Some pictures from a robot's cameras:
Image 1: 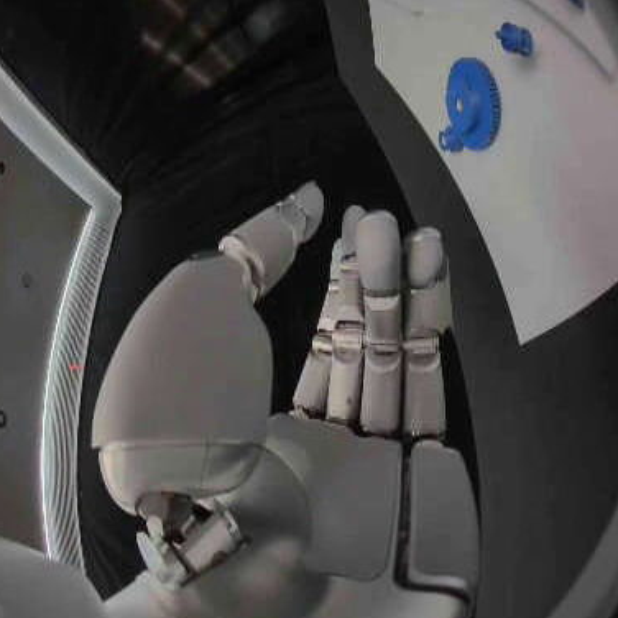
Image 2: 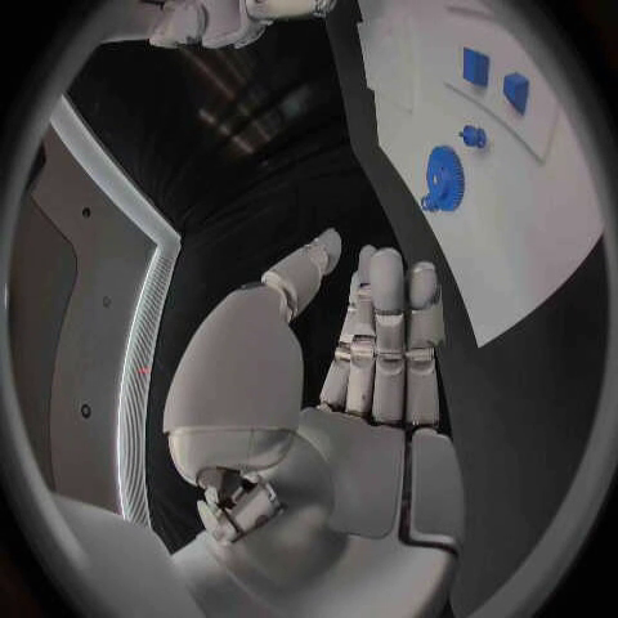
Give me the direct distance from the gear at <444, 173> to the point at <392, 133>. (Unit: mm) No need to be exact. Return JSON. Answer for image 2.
{"value_mm": 181}
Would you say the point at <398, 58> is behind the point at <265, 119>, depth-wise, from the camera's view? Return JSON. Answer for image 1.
{"value": false}
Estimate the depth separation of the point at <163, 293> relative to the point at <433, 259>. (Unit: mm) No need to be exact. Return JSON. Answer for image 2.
{"value_mm": 1148}
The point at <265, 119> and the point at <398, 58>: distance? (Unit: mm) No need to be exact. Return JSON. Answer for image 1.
{"value_mm": 1063}
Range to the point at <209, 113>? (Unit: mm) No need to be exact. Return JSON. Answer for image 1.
{"value_mm": 1124}
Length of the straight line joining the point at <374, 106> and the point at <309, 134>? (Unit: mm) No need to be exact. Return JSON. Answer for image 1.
{"value_mm": 606}
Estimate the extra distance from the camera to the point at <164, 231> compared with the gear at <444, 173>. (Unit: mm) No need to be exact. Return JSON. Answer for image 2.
{"value_mm": 1296}
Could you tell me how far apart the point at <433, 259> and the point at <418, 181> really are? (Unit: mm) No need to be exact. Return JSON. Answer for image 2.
{"value_mm": 104}
